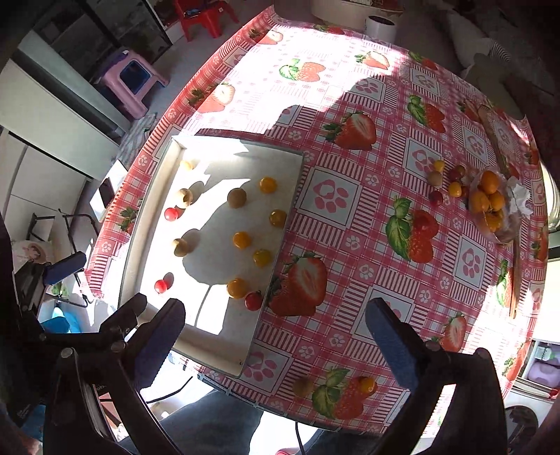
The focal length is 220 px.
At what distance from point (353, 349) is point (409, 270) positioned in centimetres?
12.6

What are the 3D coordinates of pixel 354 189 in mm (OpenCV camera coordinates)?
(107, -66, 270)

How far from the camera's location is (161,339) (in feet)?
0.263

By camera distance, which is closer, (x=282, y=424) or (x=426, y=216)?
(x=426, y=216)

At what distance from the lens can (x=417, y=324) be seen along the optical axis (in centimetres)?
22.8

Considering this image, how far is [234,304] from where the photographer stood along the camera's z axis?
26.1cm

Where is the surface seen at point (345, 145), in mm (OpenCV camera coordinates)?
(103, -136, 281)

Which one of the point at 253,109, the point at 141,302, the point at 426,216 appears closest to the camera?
the point at 141,302

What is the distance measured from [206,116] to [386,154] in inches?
11.96

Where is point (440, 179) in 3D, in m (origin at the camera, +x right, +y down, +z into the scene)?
(0.241, -0.087, 0.236)

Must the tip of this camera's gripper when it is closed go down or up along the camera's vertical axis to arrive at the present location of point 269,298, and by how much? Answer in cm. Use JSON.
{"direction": "down", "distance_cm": 3.8}

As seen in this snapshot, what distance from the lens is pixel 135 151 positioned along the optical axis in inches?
39.72

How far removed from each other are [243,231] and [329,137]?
18.7 cm

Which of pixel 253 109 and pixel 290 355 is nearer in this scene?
pixel 290 355

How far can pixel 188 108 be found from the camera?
0.306 metres

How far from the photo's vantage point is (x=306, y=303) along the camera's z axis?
0.835ft

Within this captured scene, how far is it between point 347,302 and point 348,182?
0.156 metres

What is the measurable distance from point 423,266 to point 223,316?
0.901 feet

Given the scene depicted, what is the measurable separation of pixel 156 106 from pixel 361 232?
1.499m

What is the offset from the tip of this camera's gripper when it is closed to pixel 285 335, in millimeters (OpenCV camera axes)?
(12, 84, 122)

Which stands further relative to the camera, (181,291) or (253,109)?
(253,109)

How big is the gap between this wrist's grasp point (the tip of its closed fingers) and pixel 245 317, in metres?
0.146

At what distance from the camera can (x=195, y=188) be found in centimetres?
29.5

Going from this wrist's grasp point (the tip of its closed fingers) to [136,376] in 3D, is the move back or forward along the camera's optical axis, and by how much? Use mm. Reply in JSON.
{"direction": "back", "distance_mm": 73}

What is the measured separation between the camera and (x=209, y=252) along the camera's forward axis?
0.275 metres

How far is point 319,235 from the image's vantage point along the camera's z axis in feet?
0.873

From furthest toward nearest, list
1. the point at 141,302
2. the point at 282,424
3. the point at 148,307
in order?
the point at 282,424 > the point at 148,307 > the point at 141,302
